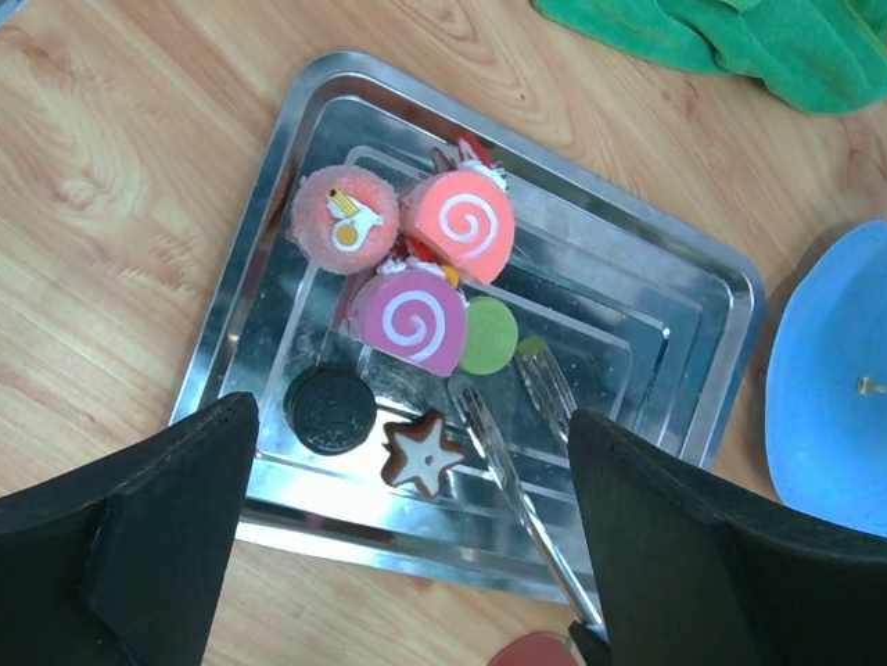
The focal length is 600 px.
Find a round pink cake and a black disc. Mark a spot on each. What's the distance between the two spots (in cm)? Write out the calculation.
Round pink cake: at (348, 179), depth ≈ 29.1 cm
Black disc: at (331, 396), depth ≈ 31.6 cm
Offset in the image plane ≈ 10.8 cm
Depth offset = 31.6 - 29.1 = 2.5 cm
Total distance = √(offset in the image plane² + depth offset²) = √(10.8² + 2.5²) = 11.1 cm
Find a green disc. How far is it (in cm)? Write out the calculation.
Location: (491, 346)
Edges: (485, 374), (496, 300)
Apparent size = √((496 - 485)² + (374 - 300)²) = 75 px
Actual size ≈ 4.4 cm
Distance from the camera = focal length × actual size / apparent size = 600 × 4.4 / 75 = 35.2 cm
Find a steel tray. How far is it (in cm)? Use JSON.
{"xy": [638, 294], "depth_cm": 39.3}
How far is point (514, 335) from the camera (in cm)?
35.4
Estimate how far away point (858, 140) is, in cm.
44.6
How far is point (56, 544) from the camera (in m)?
0.068
